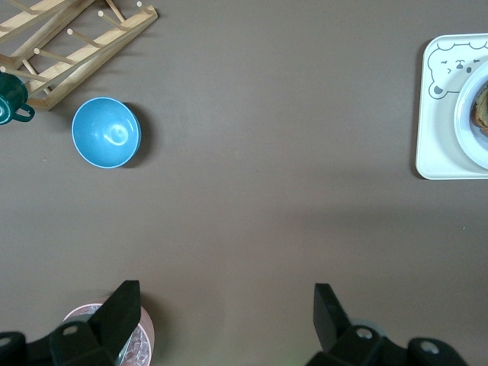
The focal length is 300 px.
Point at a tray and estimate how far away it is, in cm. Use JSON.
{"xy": [453, 56], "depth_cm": 54.7}
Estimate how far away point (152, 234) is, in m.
0.65
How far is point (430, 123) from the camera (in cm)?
56.9
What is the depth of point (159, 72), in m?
0.59
